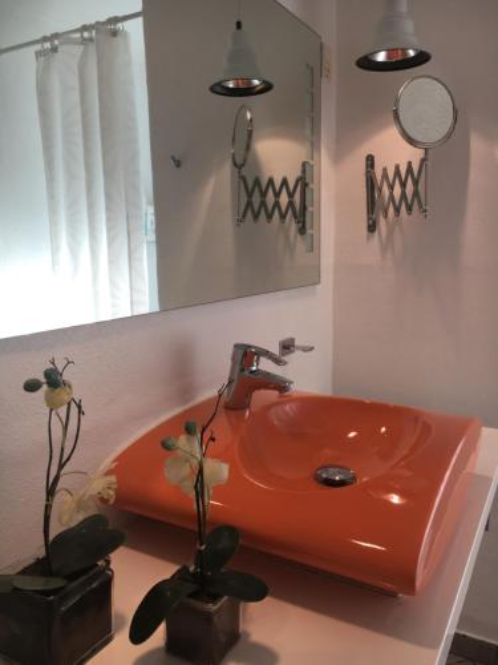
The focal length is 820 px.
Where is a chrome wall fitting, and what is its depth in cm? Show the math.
Position in the image: (420, 132)
Opposite edges: (373, 232), (437, 79)
Size in the image = √((437 - 373)² + (232 - 79)²) = 166 px
True size ≈ 37.7 cm
Depth = focal length × true size / size in the image = 820 × 37.7 / 166 = 186.2 cm
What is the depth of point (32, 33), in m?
1.095
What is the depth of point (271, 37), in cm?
165.1
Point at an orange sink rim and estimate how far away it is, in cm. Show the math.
Position in the image: (310, 511)
Opposite edges: (116, 460), (464, 495)
Size in the image = √((464 - 116)² + (495 - 460)²) = 350 px
True size ≈ 50.6 cm
Depth = focal length × true size / size in the image = 820 × 50.6 / 350 = 118.5 cm
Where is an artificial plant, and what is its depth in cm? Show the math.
Position in the image: (209, 543)
Opposite edges: (166, 625), (222, 386)
Size in the image = √((222 - 166)² + (625 - 386)²) = 245 px
True size ≈ 29.7 cm
Depth = focal length × true size / size in the image = 820 × 29.7 / 245 = 99.4 cm
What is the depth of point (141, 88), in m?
1.292
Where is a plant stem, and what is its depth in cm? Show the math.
Position in the image: (48, 496)
Opposite edges: (48, 572), (51, 408)
Size in the image = √((51 - 48)² + (572 - 408)²) = 164 px
True size ≈ 19.9 cm
Depth = focal length × true size / size in the image = 820 × 19.9 / 164 = 99.5 cm
